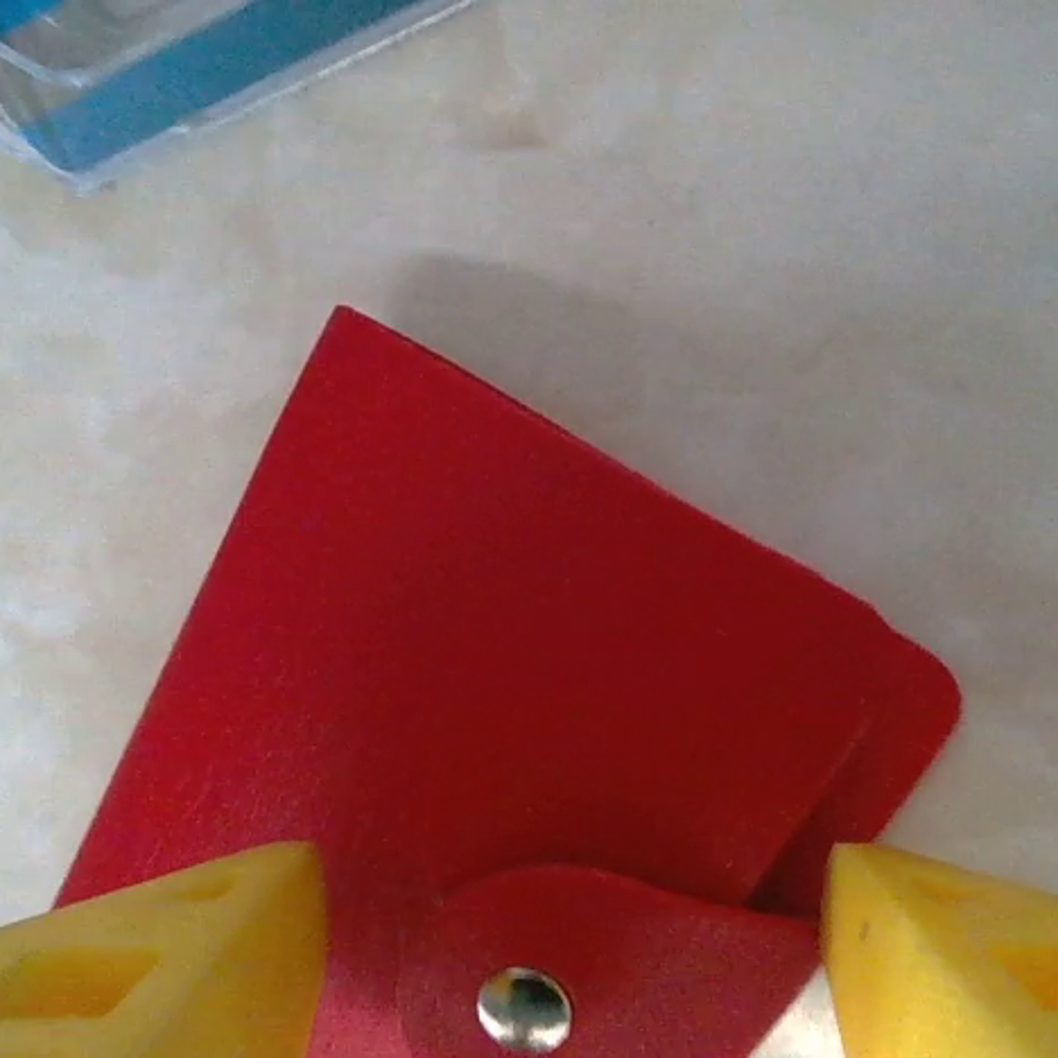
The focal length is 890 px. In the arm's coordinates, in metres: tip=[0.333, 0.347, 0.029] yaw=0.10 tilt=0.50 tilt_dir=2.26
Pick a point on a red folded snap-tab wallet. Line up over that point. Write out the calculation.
Red folded snap-tab wallet: pixel (523, 679)
Spot straight below the gripper: (576, 888)
Offset right in the picture ~ -0.005 m
Offset up in the picture ~ 0.022 m
Picture right, in the arm's axes = (cos(yaw), sin(yaw)) = (cos(0.10), sin(0.10)) = (0.995, 0.100)
Picture up, in the arm's axes = (-sin(yaw), cos(yaw)) = (-0.100, 0.995)
Move = offset right * picture right + offset up * picture up = -0.005 * (0.995, 0.100) + 0.022 * (-0.100, 0.995) = (-0.007, 0.021) m
Target = tip + move = (0.333, 0.347) + (-0.007, 0.021) = (0.326, 0.368) m
Length of the move = sqrt((-0.007)**2 + 0.021**2) = 0.022 m
Already lined up (within 0.02 m)? 0.022 >= 0.02, so no
